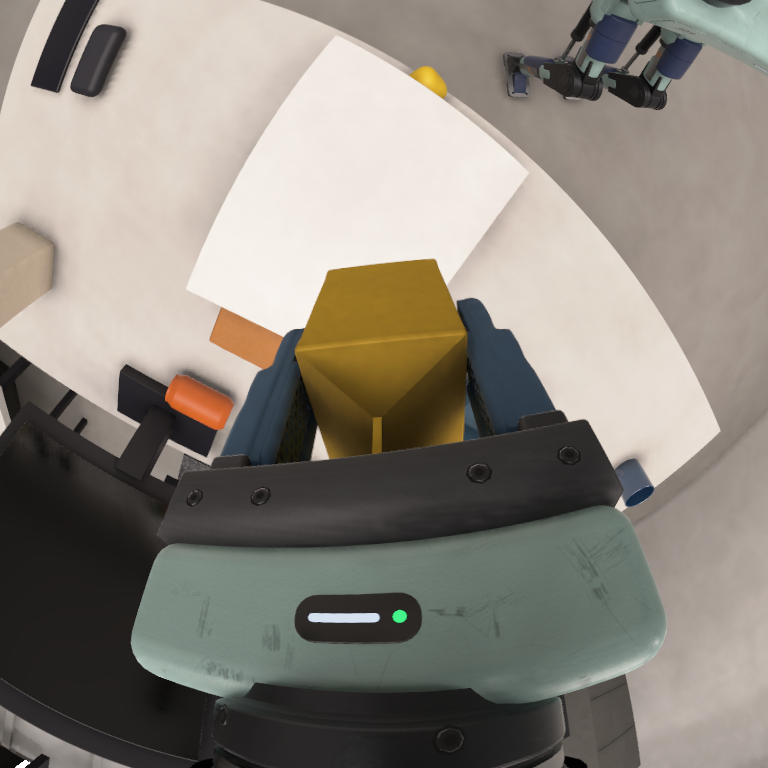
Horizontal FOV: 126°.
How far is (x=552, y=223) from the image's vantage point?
39.3 cm

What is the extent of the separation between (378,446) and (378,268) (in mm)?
117

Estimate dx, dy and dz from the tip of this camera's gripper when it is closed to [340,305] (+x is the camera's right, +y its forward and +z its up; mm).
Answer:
(-18, -16, 12)

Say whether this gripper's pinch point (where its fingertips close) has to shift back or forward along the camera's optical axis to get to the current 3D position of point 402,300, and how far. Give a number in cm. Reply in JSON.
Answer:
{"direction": "back", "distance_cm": 1.9}

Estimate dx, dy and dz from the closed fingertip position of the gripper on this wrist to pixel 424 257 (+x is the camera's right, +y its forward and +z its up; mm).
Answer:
(44, 212, 120)

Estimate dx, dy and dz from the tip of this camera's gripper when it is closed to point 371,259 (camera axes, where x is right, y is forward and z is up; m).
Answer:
(-0.014, 0.205, 0.114)

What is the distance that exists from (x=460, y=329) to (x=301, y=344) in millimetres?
53

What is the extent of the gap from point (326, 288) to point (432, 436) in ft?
0.283

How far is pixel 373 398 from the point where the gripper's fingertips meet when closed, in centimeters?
5.3

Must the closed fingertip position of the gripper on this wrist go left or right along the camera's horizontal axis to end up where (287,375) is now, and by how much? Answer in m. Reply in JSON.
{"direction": "left", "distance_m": 0.035}

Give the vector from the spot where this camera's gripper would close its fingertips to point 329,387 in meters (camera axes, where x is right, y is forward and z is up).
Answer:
(-0.017, -0.051, -0.020)

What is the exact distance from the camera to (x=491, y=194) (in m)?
0.333

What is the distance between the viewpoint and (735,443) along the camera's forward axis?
1884mm

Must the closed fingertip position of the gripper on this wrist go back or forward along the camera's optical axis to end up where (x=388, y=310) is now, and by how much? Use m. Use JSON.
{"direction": "back", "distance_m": 0.025}

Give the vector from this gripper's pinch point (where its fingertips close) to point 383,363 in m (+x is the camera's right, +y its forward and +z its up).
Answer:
(-0.001, -0.044, -0.013)

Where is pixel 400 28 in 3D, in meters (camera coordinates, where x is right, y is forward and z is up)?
(0.050, 0.662, 1.077)

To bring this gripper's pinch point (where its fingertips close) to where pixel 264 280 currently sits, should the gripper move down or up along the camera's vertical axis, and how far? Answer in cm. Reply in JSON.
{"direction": "up", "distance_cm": 9.2}

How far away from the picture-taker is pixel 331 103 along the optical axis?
26.1cm

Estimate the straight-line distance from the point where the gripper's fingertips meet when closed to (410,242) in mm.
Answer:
242

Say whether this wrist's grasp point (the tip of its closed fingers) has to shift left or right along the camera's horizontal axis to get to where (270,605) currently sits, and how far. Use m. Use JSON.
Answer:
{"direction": "left", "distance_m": 0.019}
